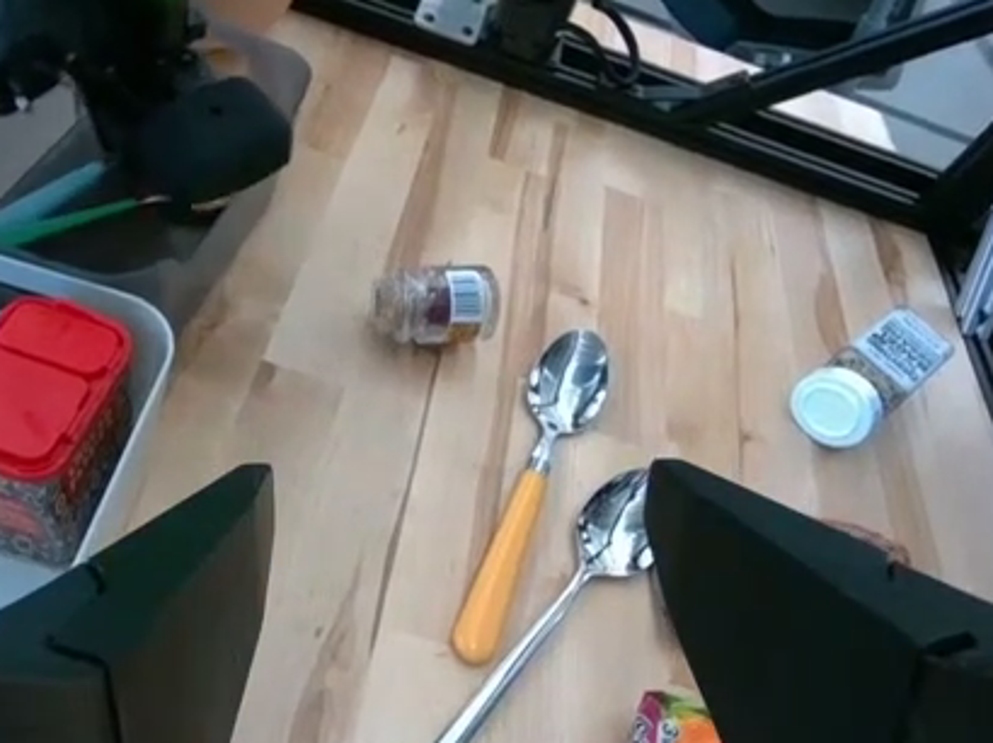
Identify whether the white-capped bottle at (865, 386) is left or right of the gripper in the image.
right

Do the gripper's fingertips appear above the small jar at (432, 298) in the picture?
no

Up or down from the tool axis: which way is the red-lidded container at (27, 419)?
down

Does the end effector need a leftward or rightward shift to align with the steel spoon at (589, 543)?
right

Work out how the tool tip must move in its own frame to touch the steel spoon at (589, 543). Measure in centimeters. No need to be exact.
right by 8 centimeters; down by 15 centimeters; forward by 22 centimeters

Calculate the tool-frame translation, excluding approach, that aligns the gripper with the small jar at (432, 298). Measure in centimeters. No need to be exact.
right by 1 centimeter; down by 5 centimeters

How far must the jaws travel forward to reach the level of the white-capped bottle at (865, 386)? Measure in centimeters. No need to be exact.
30 centimeters

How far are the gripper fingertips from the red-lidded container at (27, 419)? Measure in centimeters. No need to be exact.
19 centimeters

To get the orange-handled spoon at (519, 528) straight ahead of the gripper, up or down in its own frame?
down

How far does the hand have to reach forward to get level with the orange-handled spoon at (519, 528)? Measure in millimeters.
216 millimeters

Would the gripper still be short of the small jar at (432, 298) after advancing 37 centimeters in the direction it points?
no

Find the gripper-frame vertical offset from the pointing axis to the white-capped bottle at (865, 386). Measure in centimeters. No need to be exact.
down by 11 centimeters

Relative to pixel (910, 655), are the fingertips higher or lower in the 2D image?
higher

